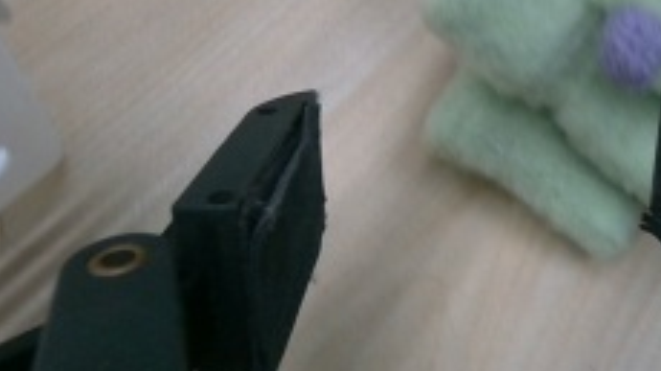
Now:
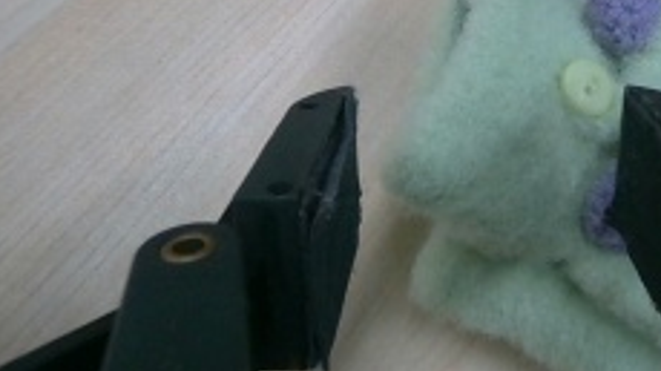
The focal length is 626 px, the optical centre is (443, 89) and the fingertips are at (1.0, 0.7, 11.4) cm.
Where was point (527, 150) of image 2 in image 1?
[546, 5]
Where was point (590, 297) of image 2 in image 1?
[573, 142]
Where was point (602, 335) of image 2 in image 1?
[580, 179]
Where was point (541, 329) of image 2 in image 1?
[528, 169]
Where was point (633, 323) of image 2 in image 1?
[606, 172]
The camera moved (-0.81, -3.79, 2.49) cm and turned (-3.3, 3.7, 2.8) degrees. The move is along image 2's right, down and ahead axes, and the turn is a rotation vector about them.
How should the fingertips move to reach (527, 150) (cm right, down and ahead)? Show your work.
Same point in image 1: (546, 5)
Lens distortion: small
Corrected for the turn = (546, 5) rotated by (3.3, -3.7, -2.8) degrees = (501, -35)
Disparity in y = -35 − 150 = -185 px
Pixels from centre = -35 − 89 = -124 px
Depth = (focal length × move down − pixels from centre × move ahead) / disparity = (626 × (-3.79) − (-124) × 2.49) / (-185) = (-2372.54 − (-308.76)) / (-185) = -2063.78 / (-185) = 11.2 cm
Right of the camera = (x − centre x) × depth / focal length = (527 − 443) × 11.2 / 626 = 1.5 cm
Down from the camera = (y − centre y) × depth / focal length = (150 − 89) × 11.2 / 626 = 1.1 cm
Offset = (right, down, depth) − fingertips = (1.5, 1.1, 11.2) − (1.0, 0.7, 11.4) = (0.5, 0.4, -0.2) cm
Between the fingers? yes
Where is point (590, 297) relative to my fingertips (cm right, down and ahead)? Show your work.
Same point in image 1: (573, 142)
Lens distortion: small
Corrected for the turn = (573, 142) rotated by (3.3, -3.7, -2.8) degrees = (533, 100)
Disparity in y = 100 − 297 = -197 px
Pixels from centre = 100 − 89 = 11 px
Depth = (focal length × move down − pixels from centre × move ahead) / disparity = (626 × (-3.79) − 11 × 2.49) / (-197) = (-2372.54 − 27.39) / (-197) = -2399.93 / (-197) = 12.2 cm
Right of the camera = (x − centre x) × depth / focal length = (590 − 443) × 12.2 / 626 = 2.9 cm
Down from the camera = (y − centre y) × depth / focal length = (297 − 89) × 12.2 / 626 = 4.1 cm
Offset = (right, down, depth) − fingertips = (2.9, 4.1, 12.2) − (1.0, 0.7, 11.4) = (1.9, 3.4, 0.8) cm
Between the fingers? no
